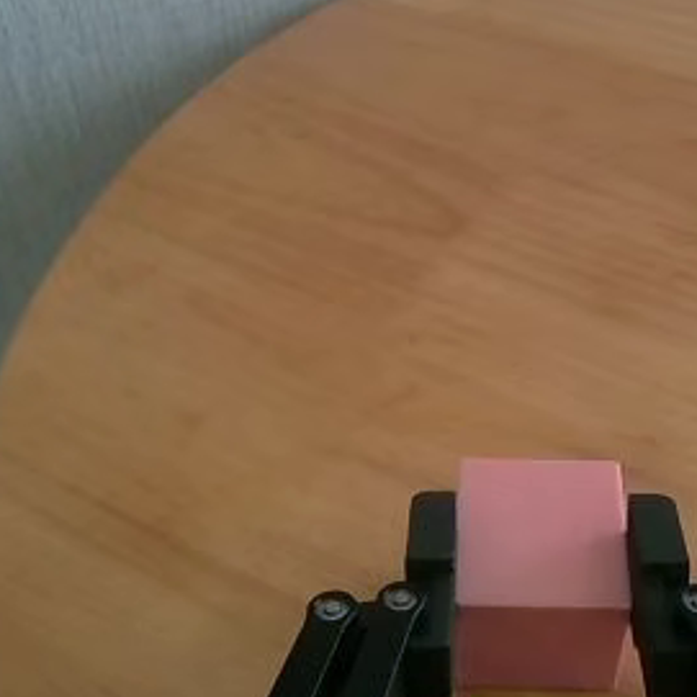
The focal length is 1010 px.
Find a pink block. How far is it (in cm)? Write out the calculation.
Location: (538, 520)
Opposite edges: (542, 461), (542, 687)
Size in the image = 687 − 461 = 226 px
Actual size ≈ 4.0 cm
Depth = focal length × actual size / size in the image = 1010 × 4.0 / 226 = 17.9 cm
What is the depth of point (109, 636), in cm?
19.4
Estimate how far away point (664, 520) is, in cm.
16.6
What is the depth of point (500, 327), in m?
0.26
